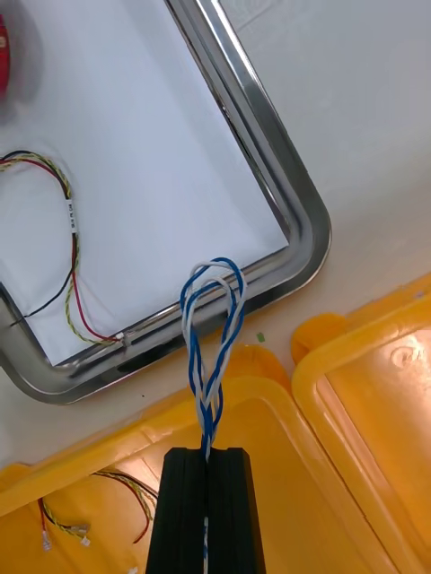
Looking through the camera, pixel column 54, row 349 is about 0.289 m away.
As the crow flies, pixel column 314, row 170 to pixel column 288, row 387 is 0.144 m.
Pixel column 288, row 387 is at a depth of 0.210 m.
Pixel column 110, row 160 lies at roughly 0.248 m from the camera.
Pixel column 162, row 261 is at a depth of 0.261 m.
